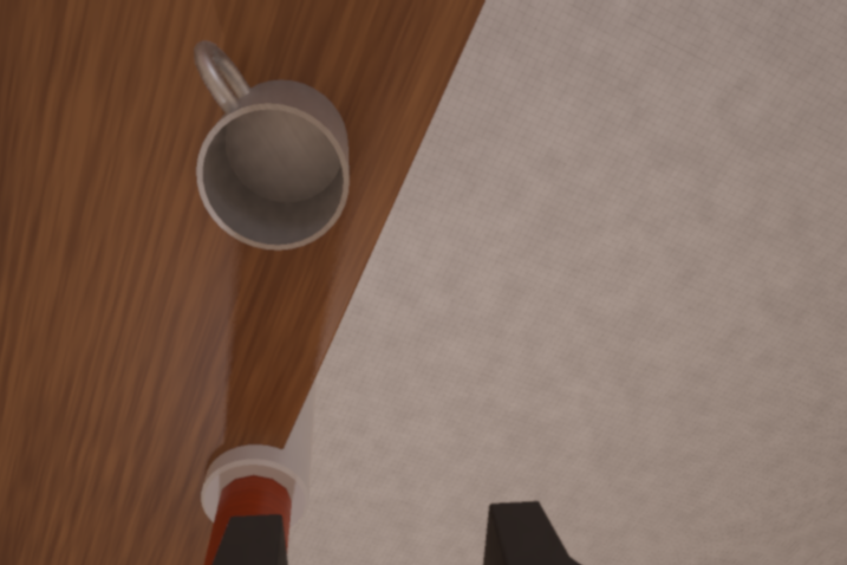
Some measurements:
1. Tell me whether the hand should shift up or down, as the wrist camera sees it, to point at point x=318, y=60.
up
2. I need to know whether the mug at x=271, y=157 is less than 200 mm from the hand's fingertips.
nope
3. the depth at point x=233, y=206 in mm? Leave out the unit.
376
4. Check the wrist cam and decide if the hand goes up or down to aim at point x=103, y=86.
up
5. How far to the left or right of where the gripper is pointing is point x=103, y=86 in mm? Leave out the unit. Positive means right.
-155
6. Would moving the gripper 200 mm in its pointing direction leave it still before point x=103, y=86?
yep
7. left/right distance from the fingertips to point x=318, y=60
I need it in mm. Leave out the unit. Use signs: + is right.
-22
8. Does reaching point x=233, y=206 mean moving the hand left or right?
left
